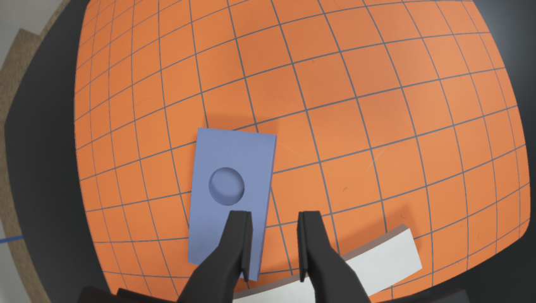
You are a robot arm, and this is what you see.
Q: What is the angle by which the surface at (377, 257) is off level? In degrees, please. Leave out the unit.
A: 0
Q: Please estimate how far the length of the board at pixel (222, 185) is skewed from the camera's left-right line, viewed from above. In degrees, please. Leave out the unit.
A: 83
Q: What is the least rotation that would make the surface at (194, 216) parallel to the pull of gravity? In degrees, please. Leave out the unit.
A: 90
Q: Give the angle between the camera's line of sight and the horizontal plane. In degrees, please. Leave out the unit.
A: 79
